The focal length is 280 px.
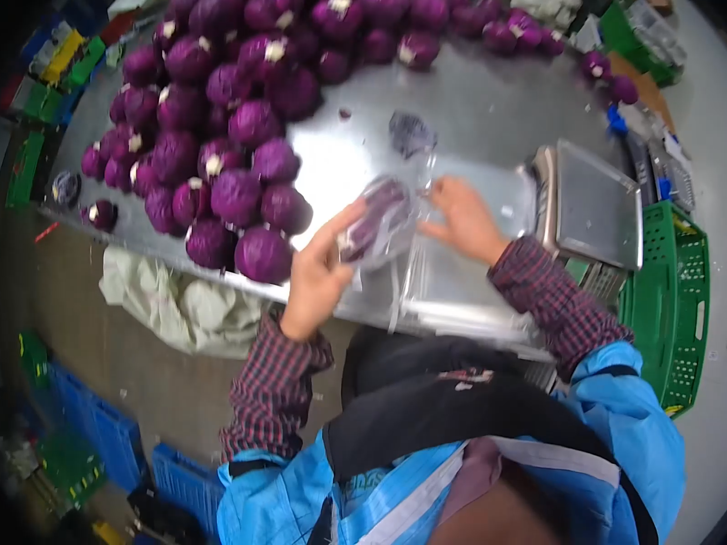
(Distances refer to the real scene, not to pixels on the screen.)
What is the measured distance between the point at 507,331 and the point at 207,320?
945 millimetres

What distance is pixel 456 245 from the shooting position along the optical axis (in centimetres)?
35.5

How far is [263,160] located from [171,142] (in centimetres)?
21.7

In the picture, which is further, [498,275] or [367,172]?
[367,172]

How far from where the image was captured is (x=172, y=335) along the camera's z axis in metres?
0.847

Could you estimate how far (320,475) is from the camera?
0.694 ft

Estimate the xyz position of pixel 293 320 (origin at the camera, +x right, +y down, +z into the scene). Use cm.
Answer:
(-7.5, 5.0, 28.9)

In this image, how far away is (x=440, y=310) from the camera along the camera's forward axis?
559 millimetres

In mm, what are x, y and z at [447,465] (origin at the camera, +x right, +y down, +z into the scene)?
(54, 128, 146)

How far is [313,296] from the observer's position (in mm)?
284

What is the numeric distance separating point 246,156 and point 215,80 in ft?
0.647

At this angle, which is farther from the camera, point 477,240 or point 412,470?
point 477,240

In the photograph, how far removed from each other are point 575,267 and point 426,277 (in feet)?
1.141

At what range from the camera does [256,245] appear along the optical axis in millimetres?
468

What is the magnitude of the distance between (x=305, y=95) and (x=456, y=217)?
447 mm

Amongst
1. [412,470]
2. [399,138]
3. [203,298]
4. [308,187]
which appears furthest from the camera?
[203,298]

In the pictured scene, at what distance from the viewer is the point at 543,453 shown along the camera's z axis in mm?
117

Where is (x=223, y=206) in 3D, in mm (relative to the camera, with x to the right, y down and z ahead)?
(-265, -126, 471)

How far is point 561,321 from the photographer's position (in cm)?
27.2

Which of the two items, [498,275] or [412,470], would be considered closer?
[412,470]

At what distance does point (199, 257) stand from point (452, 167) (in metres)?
0.560

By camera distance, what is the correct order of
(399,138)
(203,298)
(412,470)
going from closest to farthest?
(412,470) < (399,138) < (203,298)

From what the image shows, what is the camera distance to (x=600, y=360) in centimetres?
21.9
